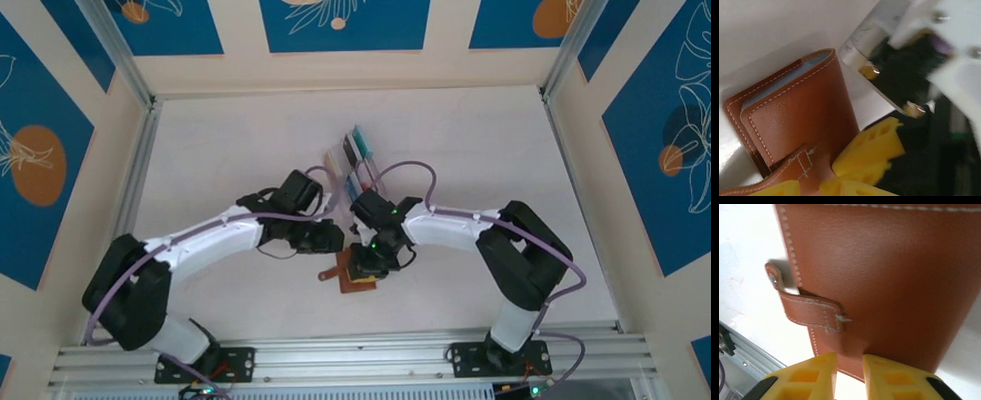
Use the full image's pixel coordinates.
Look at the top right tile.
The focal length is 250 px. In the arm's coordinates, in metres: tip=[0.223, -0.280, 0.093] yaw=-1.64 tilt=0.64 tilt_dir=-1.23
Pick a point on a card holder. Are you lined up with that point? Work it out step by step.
Card holder: at (797, 107)
Going straight down, the gripper lands at: (763, 145)
Gap right in the picture ~ 0.022 m
Gap up in the picture ~ 0.020 m
Picture right, in the arm's axes = (cos(yaw), sin(yaw)) = (cos(-1.64), sin(-1.64)) = (-0.069, -0.998)
Picture up, in the arm's axes = (-sin(yaw), cos(yaw)) = (0.998, -0.069)
Move = gap right * picture right + gap up * picture up = 0.022 * (-0.069, -0.998) + 0.020 * (0.998, -0.069) = (0.018, -0.023) m
Goal = tip + move = (0.223, -0.280) + (0.018, -0.023) = (0.241, -0.303) m
Length of the move = sqrt(0.018**2 + (-0.023)**2) = 0.029 m
Lined up (within 0.02 m)? 0.029 >= 0.02, so no
